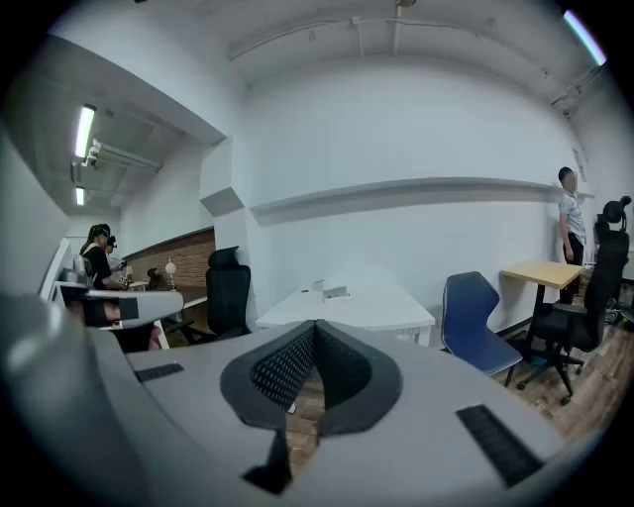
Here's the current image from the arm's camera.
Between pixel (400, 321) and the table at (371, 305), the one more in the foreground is pixel (400, 321).
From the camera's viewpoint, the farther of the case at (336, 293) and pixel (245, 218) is pixel (245, 218).
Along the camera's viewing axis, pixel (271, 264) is 121 centimeters out.
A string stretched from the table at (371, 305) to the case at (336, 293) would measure 22 centimeters.
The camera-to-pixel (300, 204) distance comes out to 111 centimeters.
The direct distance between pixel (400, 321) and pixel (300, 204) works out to 98 centimeters.
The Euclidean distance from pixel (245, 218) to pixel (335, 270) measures 78 centimeters.
